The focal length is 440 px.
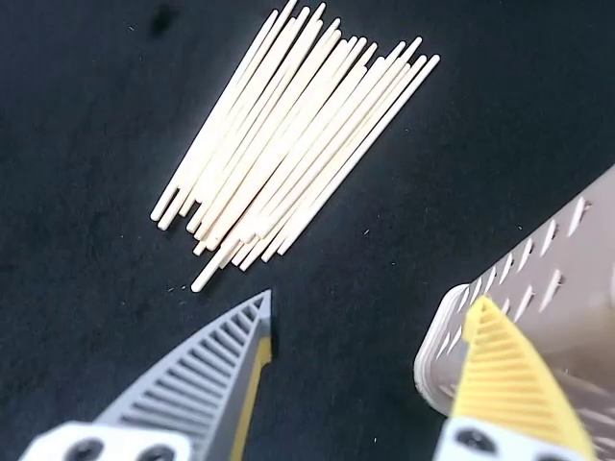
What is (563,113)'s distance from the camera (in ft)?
0.97

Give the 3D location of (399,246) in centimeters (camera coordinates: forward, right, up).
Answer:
(26.6, 6.2, -1.3)

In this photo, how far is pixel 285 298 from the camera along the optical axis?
0.843 feet

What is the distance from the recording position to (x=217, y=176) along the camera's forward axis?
28.1cm

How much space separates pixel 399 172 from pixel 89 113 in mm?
210

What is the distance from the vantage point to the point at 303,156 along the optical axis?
11.18 inches

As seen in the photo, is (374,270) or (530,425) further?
(374,270)

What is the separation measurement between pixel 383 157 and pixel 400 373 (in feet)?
0.43

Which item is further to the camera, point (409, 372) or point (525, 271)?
point (409, 372)

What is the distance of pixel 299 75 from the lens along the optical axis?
30.5 centimetres

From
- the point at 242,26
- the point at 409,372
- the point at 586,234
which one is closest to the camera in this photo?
the point at 586,234

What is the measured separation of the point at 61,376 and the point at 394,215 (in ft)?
0.71

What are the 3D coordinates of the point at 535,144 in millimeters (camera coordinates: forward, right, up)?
(289, 157, 53)

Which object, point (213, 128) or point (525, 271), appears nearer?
point (525, 271)

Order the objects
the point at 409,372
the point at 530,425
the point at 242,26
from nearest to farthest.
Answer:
1. the point at 530,425
2. the point at 409,372
3. the point at 242,26

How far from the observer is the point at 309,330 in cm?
25.1

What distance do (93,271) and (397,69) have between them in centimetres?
24.0

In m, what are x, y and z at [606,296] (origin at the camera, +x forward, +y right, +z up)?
(0.098, 0.069, -0.016)

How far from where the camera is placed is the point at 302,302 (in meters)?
0.26

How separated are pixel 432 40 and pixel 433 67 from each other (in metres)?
0.02

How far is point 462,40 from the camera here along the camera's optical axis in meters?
0.32

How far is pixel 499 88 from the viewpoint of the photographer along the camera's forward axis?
30.2 centimetres

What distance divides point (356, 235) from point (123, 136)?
0.17 meters
